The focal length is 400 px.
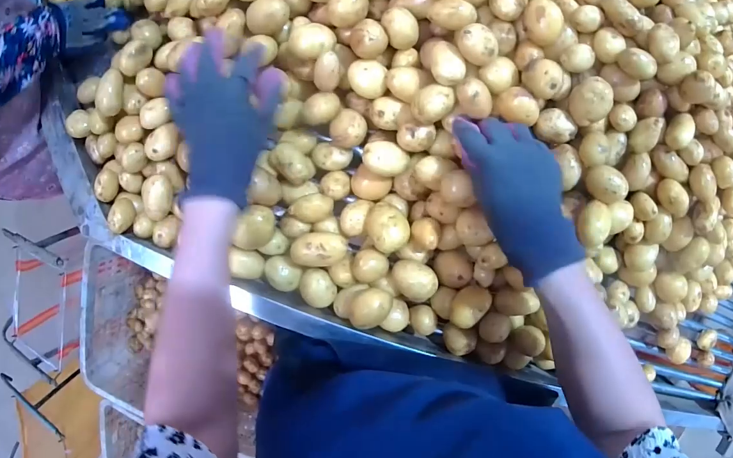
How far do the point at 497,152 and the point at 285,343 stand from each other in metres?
0.298

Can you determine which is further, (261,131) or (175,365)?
(261,131)

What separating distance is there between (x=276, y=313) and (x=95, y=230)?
26.7 cm

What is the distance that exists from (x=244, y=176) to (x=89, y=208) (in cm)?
28.0

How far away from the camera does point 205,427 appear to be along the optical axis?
0.891 ft

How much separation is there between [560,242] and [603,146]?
0.118 m

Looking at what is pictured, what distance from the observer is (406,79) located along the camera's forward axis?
14.52 inches

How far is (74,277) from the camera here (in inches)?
26.27

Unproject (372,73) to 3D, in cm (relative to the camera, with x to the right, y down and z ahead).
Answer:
(0.2, -15.6, 37.6)

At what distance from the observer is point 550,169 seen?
313 mm

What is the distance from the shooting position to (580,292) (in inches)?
11.17

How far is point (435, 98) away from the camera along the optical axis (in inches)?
13.53

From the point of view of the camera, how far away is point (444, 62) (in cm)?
33.9

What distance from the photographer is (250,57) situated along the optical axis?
0.337m

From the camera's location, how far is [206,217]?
0.941ft

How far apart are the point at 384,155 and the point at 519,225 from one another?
0.490ft

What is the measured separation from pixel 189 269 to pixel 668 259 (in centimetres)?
55.8

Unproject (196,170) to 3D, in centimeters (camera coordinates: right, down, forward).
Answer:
(-14.3, -4.9, 30.5)

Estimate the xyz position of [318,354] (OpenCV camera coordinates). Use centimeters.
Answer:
(-5.1, 12.6, 38.9)
